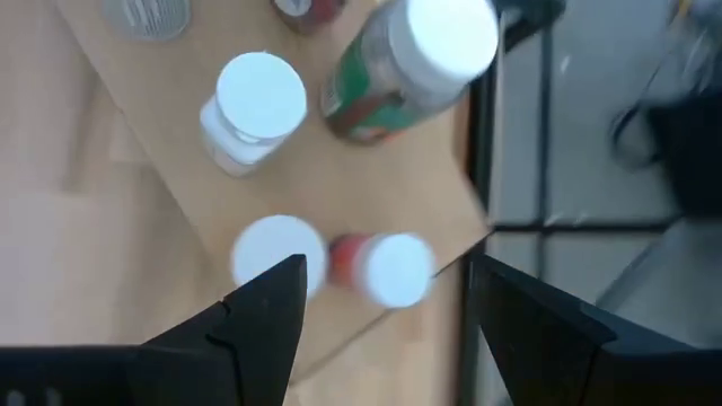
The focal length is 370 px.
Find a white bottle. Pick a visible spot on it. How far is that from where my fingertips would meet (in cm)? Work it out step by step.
Where the fingertips would meet: at (394, 268), depth: about 10.9 cm
White bottle: at (254, 111), depth: about 16.2 cm
Ahead = object depth - fingertip depth = 16.2 - 10.9 = 5.3 cm
Right of the fingertips: about -5.6 cm
Down from the fingertips: about -6.0 cm
Distance = sqrt(ahead^2 + right^2 + down^2) = sqrt(5.3^2 + (-5.6)^2 + (-6.0)^2) = 9.8 cm
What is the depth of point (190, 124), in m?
0.23
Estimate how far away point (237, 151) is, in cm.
17.9
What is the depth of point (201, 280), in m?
0.26
